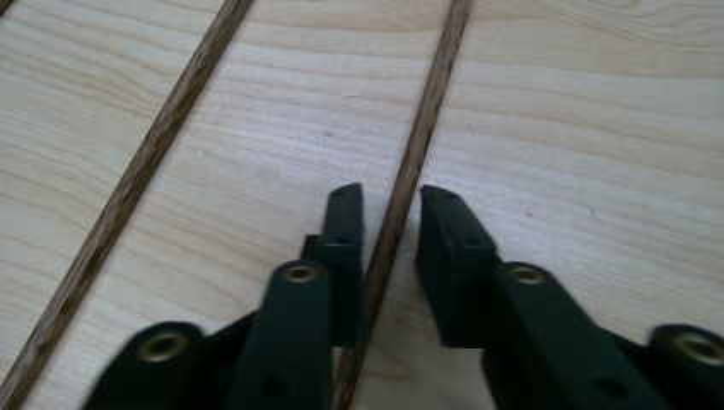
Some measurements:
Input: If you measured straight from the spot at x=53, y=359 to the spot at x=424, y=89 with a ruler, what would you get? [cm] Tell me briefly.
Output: The distance is about 13.9 cm.
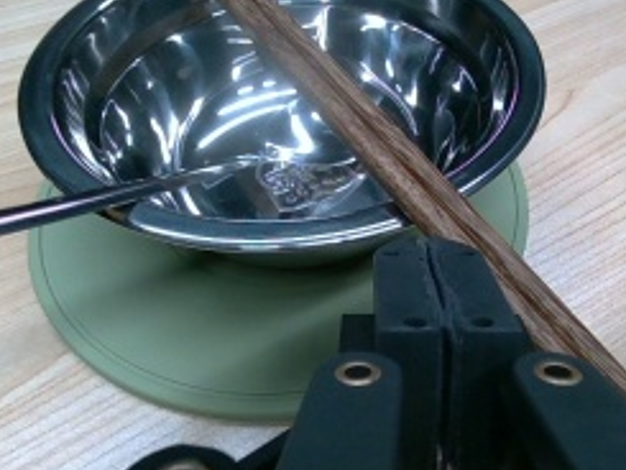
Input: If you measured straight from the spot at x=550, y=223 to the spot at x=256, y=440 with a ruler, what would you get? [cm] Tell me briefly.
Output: The distance is about 11.4 cm.
